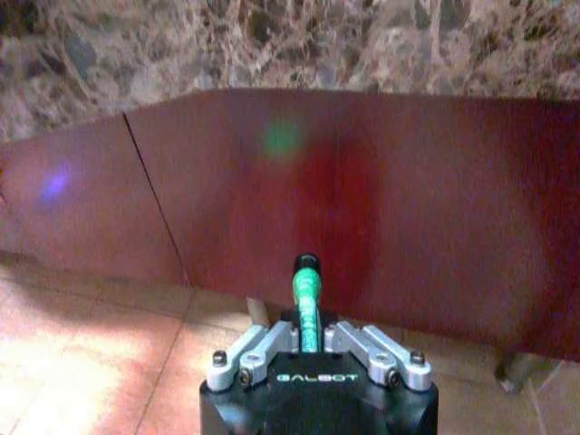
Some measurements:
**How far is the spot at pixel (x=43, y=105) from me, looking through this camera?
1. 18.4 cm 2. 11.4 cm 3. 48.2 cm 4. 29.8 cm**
4.

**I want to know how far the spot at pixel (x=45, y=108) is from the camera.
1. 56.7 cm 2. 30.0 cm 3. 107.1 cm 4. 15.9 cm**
2.

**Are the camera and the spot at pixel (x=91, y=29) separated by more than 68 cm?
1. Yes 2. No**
2.

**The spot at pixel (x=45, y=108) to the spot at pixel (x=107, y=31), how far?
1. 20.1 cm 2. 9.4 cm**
2.

